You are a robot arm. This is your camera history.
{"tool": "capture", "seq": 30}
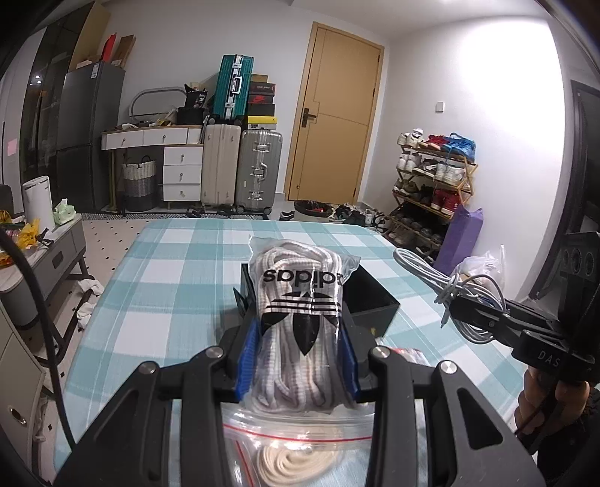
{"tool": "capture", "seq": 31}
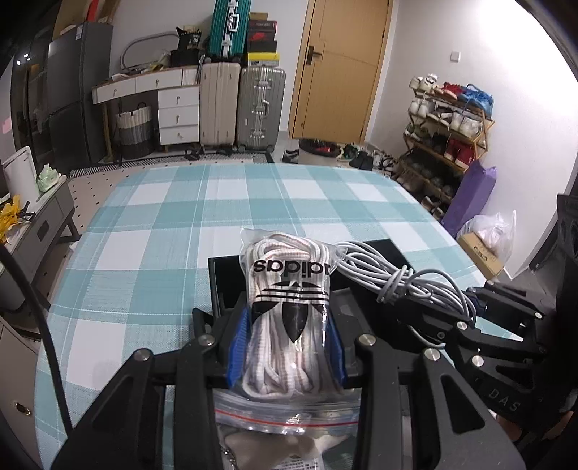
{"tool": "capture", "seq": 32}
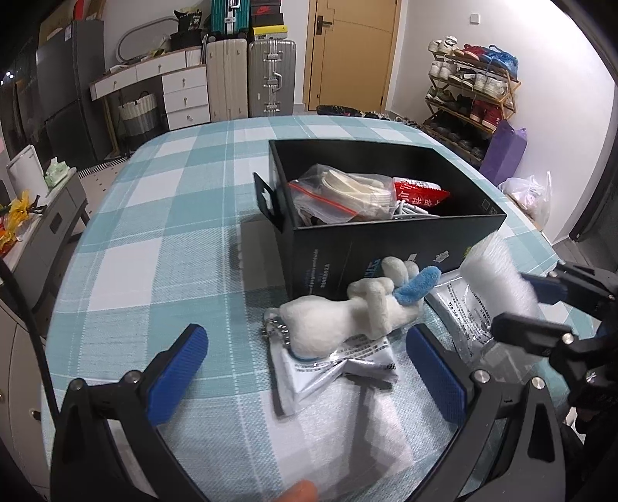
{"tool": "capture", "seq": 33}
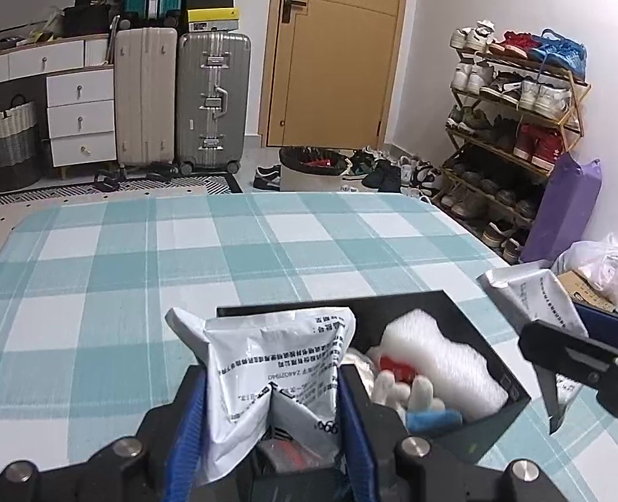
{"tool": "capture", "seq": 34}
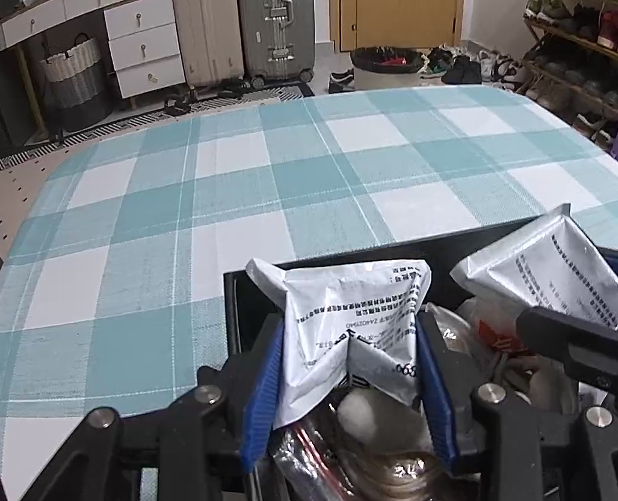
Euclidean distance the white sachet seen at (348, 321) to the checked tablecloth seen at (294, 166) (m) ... 0.25
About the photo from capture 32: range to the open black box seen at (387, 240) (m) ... 0.13
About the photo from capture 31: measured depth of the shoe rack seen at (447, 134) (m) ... 1.16
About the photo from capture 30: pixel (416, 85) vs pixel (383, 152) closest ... pixel (416, 85)
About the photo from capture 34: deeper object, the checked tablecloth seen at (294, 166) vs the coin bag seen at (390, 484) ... checked tablecloth
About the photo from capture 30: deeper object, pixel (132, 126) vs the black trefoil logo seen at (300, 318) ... pixel (132, 126)
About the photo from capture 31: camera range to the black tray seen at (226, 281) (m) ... 0.16
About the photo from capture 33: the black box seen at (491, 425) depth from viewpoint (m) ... 0.19
